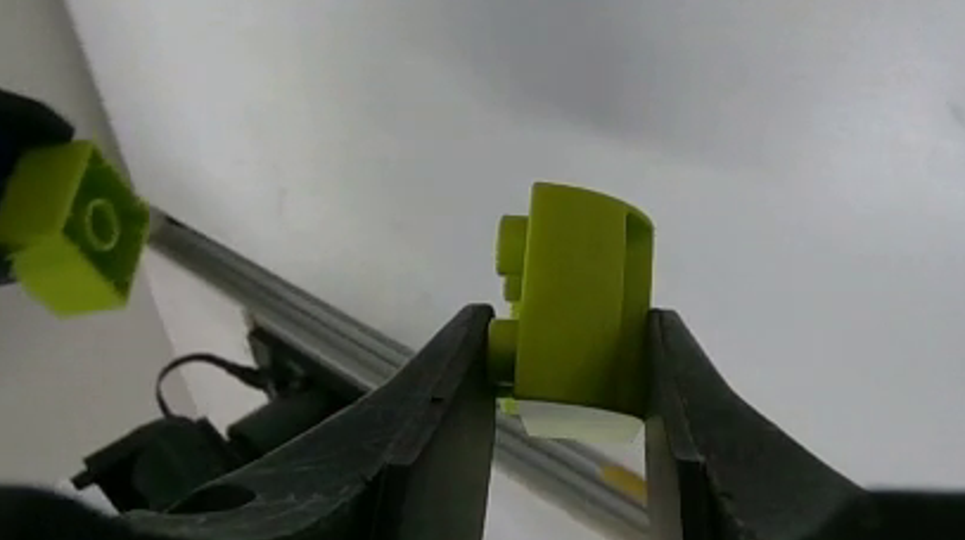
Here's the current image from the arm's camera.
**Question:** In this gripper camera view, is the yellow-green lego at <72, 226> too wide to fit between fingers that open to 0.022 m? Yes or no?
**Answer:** Yes.

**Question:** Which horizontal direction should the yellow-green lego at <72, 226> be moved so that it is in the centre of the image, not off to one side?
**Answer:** right

